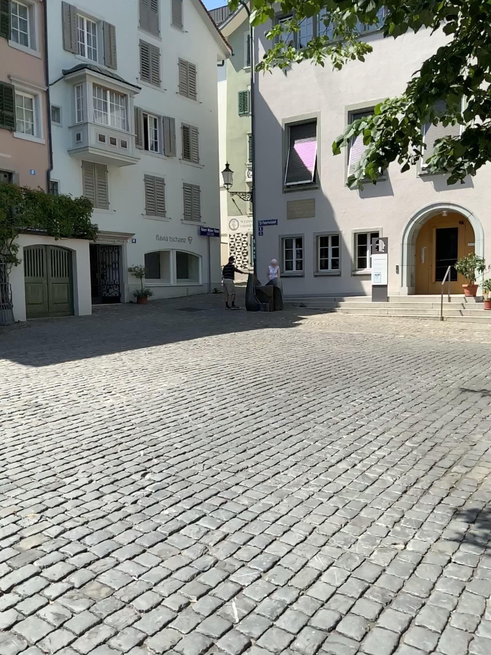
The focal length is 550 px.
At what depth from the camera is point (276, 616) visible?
2391mm

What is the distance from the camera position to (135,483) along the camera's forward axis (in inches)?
155

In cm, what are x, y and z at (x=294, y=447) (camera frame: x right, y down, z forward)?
(40, 104, 463)

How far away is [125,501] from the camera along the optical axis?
364cm

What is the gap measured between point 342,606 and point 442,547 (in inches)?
30.4

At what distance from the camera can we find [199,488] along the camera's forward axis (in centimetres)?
383

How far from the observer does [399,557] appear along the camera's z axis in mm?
2830

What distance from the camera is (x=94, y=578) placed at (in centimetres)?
272

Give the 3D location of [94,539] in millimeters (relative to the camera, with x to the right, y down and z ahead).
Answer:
(-869, 1225, 3119)

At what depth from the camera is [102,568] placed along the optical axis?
2.82 metres

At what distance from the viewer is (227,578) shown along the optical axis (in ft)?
8.83

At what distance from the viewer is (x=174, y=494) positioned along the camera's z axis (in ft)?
12.3

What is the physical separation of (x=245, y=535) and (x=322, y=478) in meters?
0.99

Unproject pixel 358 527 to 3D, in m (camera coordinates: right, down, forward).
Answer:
(0.65, 1.17, 3.17)
